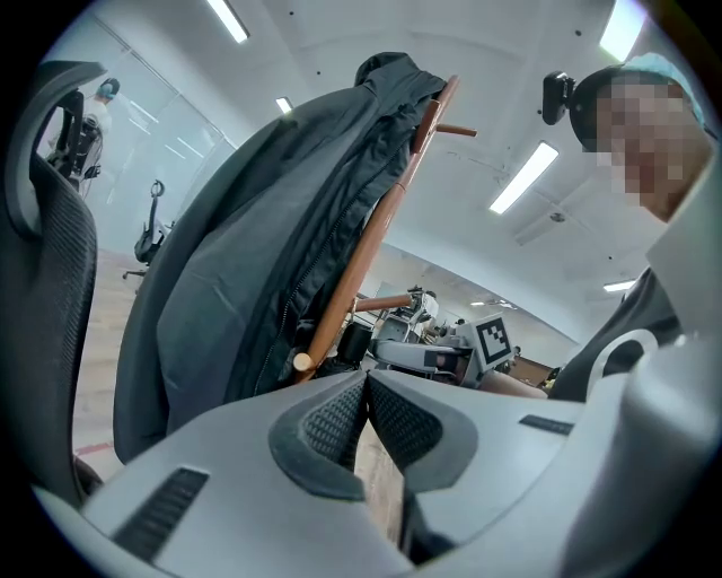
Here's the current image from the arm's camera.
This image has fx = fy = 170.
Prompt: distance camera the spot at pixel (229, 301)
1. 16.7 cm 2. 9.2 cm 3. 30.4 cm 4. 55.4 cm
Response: 2.

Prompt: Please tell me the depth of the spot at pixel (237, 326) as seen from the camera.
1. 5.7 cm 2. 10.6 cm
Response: 2.

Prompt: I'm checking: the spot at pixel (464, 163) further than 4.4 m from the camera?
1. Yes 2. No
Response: 2.

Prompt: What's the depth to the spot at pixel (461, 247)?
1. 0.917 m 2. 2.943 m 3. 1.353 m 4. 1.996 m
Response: 2.

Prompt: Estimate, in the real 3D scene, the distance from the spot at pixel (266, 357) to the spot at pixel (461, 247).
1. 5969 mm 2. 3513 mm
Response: 2.

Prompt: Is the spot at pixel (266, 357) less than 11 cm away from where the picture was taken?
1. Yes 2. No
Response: 2.

